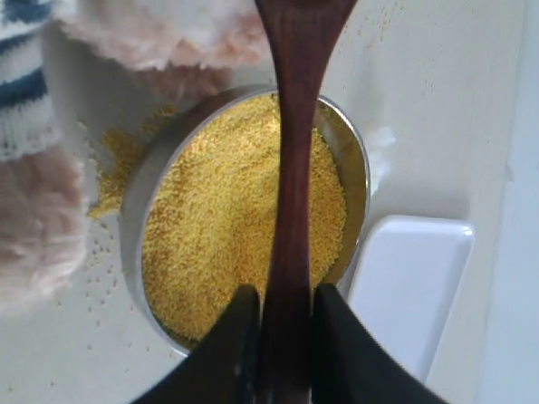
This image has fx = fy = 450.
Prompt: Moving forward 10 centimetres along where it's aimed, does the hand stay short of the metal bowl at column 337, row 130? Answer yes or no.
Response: yes

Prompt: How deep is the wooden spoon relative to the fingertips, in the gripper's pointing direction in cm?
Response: ~1.1 centimetres

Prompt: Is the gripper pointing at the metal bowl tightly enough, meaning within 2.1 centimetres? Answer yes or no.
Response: no

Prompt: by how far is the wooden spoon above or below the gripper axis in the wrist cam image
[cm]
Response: up: 7.3 centimetres

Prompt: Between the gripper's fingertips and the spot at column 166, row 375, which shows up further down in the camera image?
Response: the spot at column 166, row 375

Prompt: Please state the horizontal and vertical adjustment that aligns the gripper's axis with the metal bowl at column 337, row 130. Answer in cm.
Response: right: 2.9 centimetres, up: 2.2 centimetres

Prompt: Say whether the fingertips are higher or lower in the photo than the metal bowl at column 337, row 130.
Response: lower

